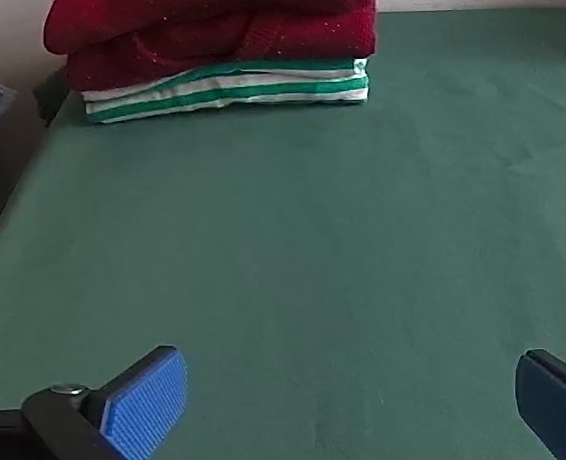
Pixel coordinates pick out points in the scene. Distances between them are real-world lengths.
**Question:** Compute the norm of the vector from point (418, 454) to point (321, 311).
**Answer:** The distance is about 107 mm.

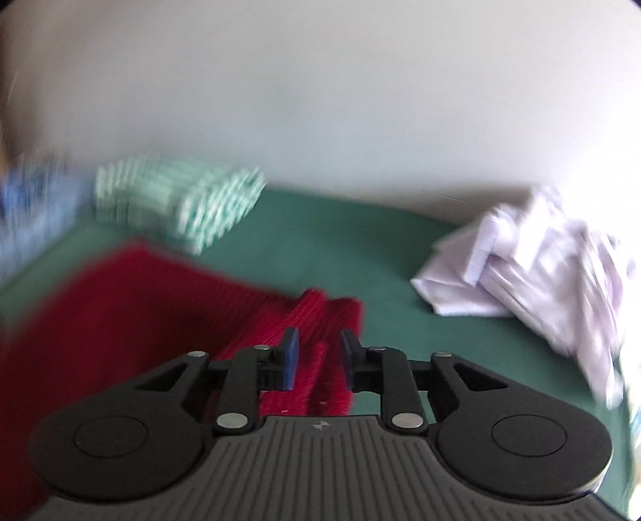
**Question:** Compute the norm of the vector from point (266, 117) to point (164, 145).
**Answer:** The distance is about 251 mm.

